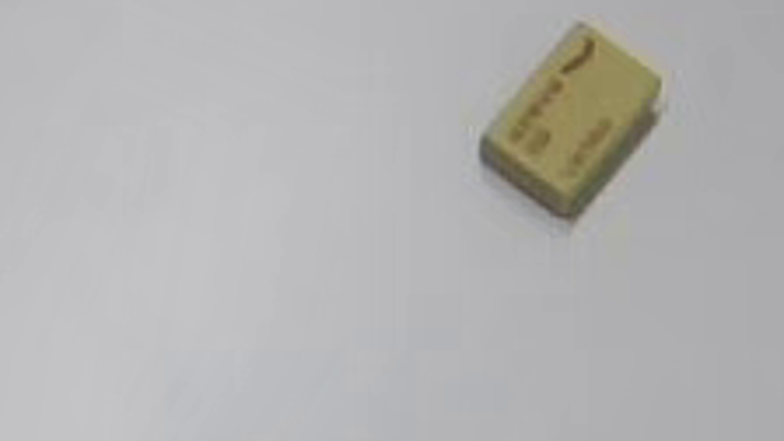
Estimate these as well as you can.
Grasp planning: width of the eraser, in millimetres? -> 34mm.
Please tell me the depth of the eraser as seen from the camera. Measure in millimetres. -> 330mm.
